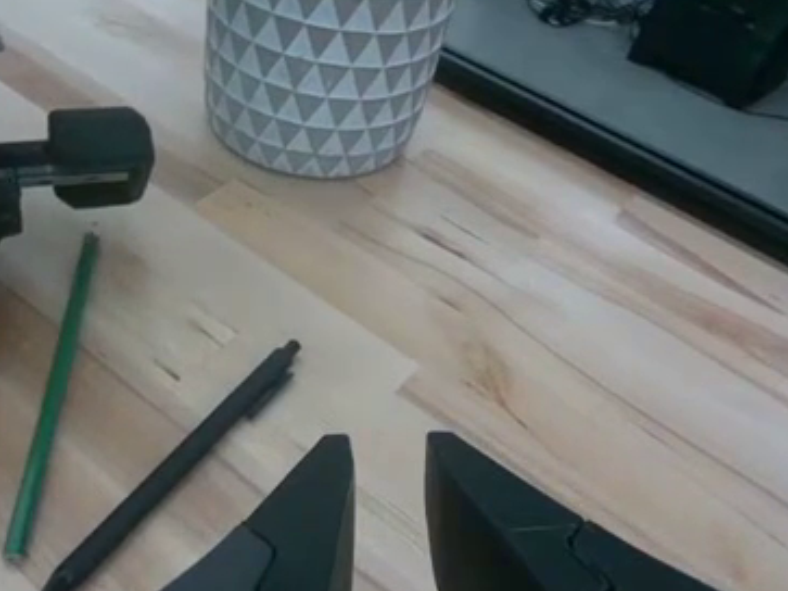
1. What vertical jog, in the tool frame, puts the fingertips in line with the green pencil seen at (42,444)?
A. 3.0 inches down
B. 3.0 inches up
A
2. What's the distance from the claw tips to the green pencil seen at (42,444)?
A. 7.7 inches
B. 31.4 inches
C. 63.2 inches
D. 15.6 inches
A
